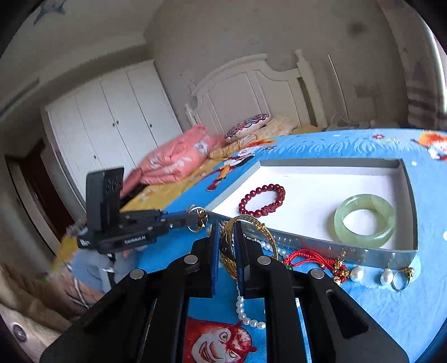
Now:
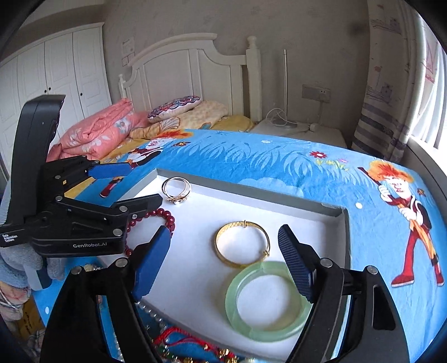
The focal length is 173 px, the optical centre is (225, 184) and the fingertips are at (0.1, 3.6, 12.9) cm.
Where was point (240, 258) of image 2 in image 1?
[337, 203]
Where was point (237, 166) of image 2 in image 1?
[320, 154]
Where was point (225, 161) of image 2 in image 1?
[309, 152]
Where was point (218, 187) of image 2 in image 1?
[311, 163]
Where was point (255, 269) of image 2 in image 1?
[350, 200]
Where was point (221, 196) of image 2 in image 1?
[314, 171]
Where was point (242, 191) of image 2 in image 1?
[328, 162]
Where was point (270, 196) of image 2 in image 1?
[348, 161]
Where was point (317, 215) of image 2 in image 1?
[384, 170]
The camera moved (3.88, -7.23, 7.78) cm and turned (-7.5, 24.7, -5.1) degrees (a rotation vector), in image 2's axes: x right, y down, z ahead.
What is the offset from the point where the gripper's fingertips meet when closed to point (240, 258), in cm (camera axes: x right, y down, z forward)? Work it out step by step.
In image 1: (337, 203)
Lens distortion: significant, but it mostly cancels in the depth
With the camera's turn undone = (337, 203) rotated by (7.5, -24.7, 5.1) degrees = (249, 184)
Parallax in y = 184 - 258 = -74 px
Pixels from centre = 184 - 184 = 0 px
Depth = (focal length * move down - pixels from centre * move ahead) / parallax = (173 * (-7.23) - 0 * 7.78) / (-74) = (-1250.79 - 0) / (-74) = -1250.79 / (-74) = 16.9 cm
Right of the camera ~ 1.6 cm
Down from the camera ~ 7.8 cm
Offset = (right, down, depth) - fingertips = (1.6, 7.8, 16.9) - (0.1, 3.6, 12.9) = (1.5, 4.2, 4.0) cm
Between the fingers? no
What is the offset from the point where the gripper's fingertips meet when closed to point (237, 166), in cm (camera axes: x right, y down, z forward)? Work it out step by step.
In image 1: (320, 154)
Lens distortion: too large to triangulate
Estimated depth ~ 31.5 cm
Right of the camera = (x - centre x) * depth / focal length = (237 - 225) * 31.5 / 173 = 2.2 cm
Down from the camera = (y - centre y) * depth / focal length = (166 - 184) * 31.5 / 173 = -3.3 cm
Offset = (right, down, depth) - fingertips = (2.2, -3.3, 31.5) - (0.1, 3.6, 12.9) = (2.1, -6.9, 18.6) cm
Between the fingers? no
